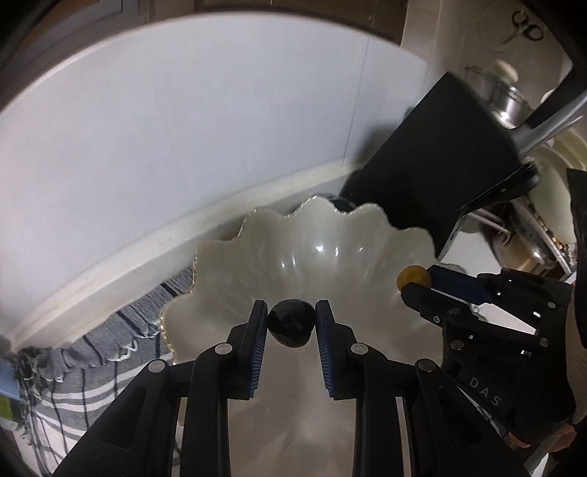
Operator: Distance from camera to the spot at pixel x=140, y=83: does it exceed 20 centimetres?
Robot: no
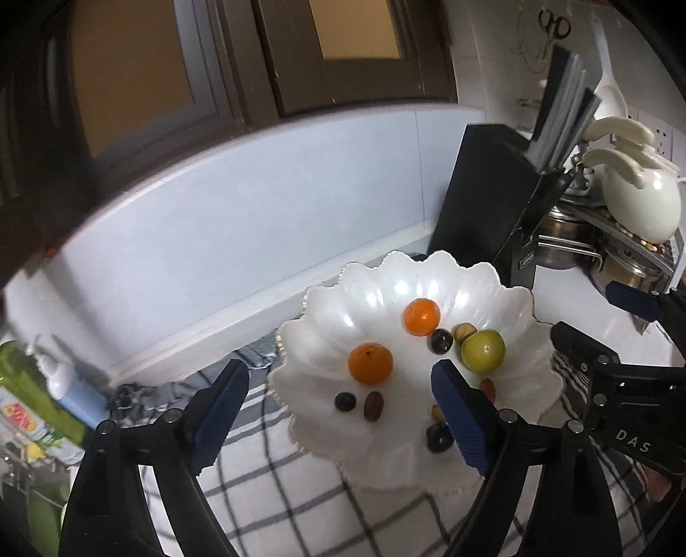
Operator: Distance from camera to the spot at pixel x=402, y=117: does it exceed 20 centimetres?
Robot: yes
